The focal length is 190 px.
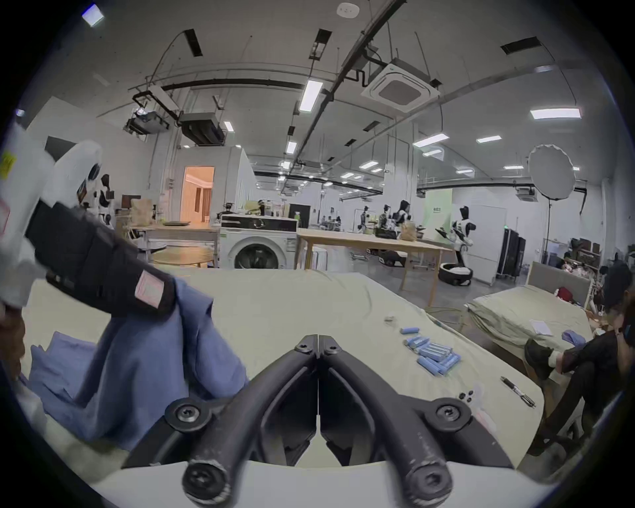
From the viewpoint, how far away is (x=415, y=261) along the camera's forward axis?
4309 mm

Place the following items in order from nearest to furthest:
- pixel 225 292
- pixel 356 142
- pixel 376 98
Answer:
pixel 225 292 → pixel 376 98 → pixel 356 142

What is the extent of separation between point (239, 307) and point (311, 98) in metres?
4.192

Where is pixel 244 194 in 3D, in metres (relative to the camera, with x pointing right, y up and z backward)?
(-2.877, 2.360, -6.879)

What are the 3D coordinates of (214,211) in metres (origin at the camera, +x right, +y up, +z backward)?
(-3.386, 1.391, -5.502)

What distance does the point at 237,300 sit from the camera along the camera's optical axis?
1.930 ft

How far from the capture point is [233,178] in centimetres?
550.5

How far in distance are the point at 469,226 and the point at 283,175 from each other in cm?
696.4

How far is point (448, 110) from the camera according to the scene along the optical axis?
11.729 ft

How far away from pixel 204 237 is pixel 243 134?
316.08 inches

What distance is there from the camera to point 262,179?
24.777ft

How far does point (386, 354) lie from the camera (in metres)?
0.397

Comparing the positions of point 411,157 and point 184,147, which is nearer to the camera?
point 184,147

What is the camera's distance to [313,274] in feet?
3.261

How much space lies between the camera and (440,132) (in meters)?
3.372

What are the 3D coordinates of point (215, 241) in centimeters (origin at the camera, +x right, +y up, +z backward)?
(-88.0, 10.8, -147.7)

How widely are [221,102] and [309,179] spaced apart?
4862 millimetres

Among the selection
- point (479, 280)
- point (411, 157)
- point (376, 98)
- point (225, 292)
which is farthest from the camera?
point (411, 157)

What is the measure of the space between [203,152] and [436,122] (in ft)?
26.329

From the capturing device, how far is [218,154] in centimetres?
512.4

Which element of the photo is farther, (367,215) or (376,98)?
(367,215)

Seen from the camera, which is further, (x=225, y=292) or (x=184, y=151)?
(x=184, y=151)

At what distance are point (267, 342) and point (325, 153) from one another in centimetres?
944.1
